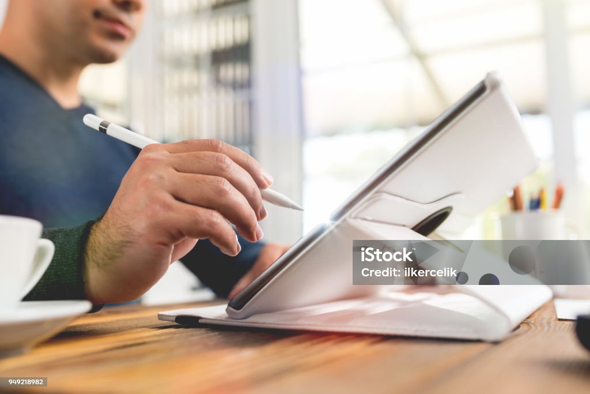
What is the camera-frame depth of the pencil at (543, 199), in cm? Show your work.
Edge pixels: (542, 187), (542, 209)
Physical size across the view ≈ 4.7 cm
Size in pixels = 209 - 187 = 22 px
Focal length ≈ 450 px
Distance = focal length * physical size / size in pixels = 450 * 4.7 / 22 = 96.1 cm
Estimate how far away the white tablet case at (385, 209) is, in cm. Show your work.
Edge pixels: (161, 320), (496, 73)
Physical size across the view ≈ 34.9 cm
Size in pixels = sqrt((496 - 161)^2 + (320 - 73)^2) = 416 px
Distance = focal length * physical size / size in pixels = 450 * 34.9 / 416 = 37.8 cm
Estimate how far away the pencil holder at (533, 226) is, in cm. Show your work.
Edge pixels: (501, 225), (564, 224)
Physical size across the view ≈ 12.0 cm
Size in pixels = sqrt((564 - 501)^2 + (225 - 224)^2) = 63 px
Distance = focal length * physical size / size in pixels = 450 * 12.0 / 63 = 85.7 cm
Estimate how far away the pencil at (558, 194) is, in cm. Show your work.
Edge pixels: (561, 182), (555, 209)
Physical size across the view ≈ 6.3 cm
Size in pixels = sqrt((561 - 555)^2 + (209 - 182)^2) = 28 px
Distance = focal length * physical size / size in pixels = 450 * 6.3 / 28 = 101.2 cm
